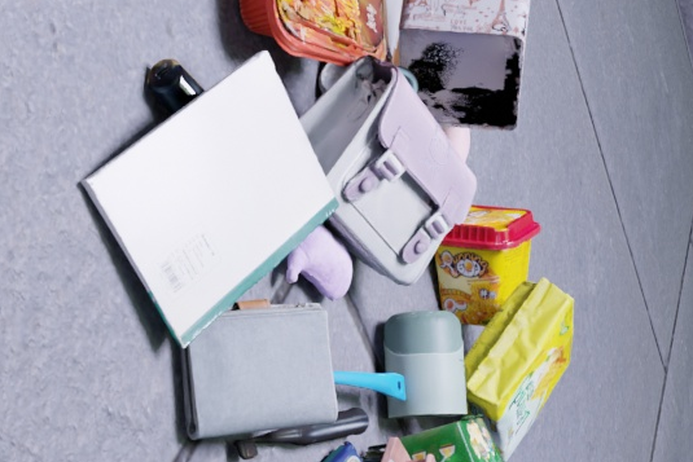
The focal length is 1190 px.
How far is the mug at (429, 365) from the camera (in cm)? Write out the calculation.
Edge pixels: (425, 310), (425, 416)
Real size parallel to the image plane ≈ 11.1 cm
Apparent size = 416 - 310 = 106 px
Distance from the camera = focal length * real size / apparent size = 1190 * 11.1 / 106 = 124.6 cm
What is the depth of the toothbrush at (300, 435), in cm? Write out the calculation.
Edge pixels: (235, 455), (369, 417)
Real size parallel to the image plane ≈ 12.3 cm
Apparent size = sqrt((369 - 235)^2 + (455 - 417)^2) = 139 px
Distance from the camera = focal length * real size / apparent size = 1190 * 12.3 / 139 = 105.3 cm
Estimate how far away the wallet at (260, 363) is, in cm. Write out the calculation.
Edge pixels: (182, 371), (334, 371)
Real size parallel to the image plane ≈ 12.2 cm
Apparent size = 334 - 182 = 152 px
Distance from the camera = focal length * real size / apparent size = 1190 * 12.2 / 152 = 95.5 cm
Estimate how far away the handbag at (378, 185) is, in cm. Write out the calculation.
Edge pixels: (321, 97), (433, 258)
Real size parallel to the image plane ≈ 18.6 cm
Apparent size = sqrt((433 - 321)^2 + (258 - 97)^2) = 196 px
Distance from the camera = focal length * real size / apparent size = 1190 * 18.6 / 196 = 112.9 cm
